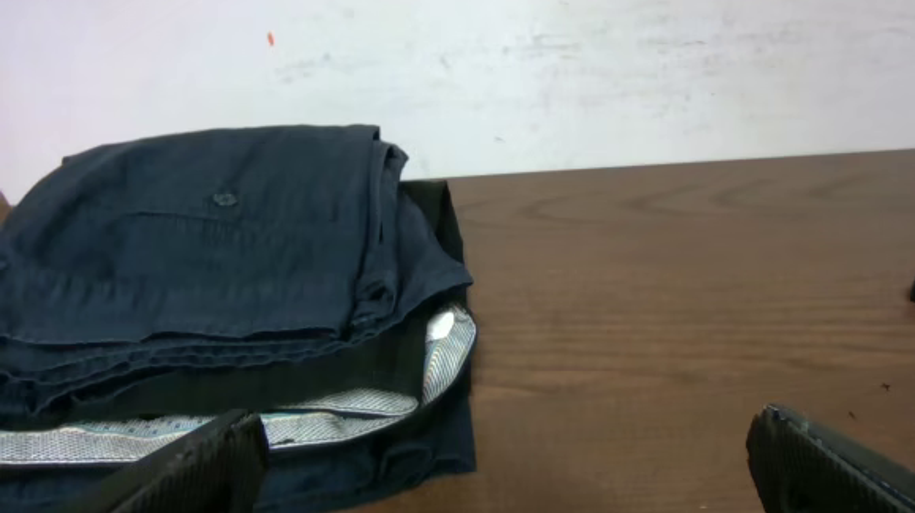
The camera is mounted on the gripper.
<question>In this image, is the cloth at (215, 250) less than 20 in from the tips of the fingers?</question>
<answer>Yes</answer>
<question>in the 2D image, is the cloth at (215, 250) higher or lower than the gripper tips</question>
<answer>Higher</answer>
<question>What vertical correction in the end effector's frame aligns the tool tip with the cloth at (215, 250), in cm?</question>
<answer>down by 5.7</answer>
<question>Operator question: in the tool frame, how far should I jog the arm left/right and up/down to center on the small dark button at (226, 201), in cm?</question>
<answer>left by 17.7 and down by 4.0</answer>
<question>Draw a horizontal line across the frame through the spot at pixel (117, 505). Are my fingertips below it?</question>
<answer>No</answer>
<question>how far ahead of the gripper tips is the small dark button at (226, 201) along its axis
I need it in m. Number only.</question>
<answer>0.230</answer>
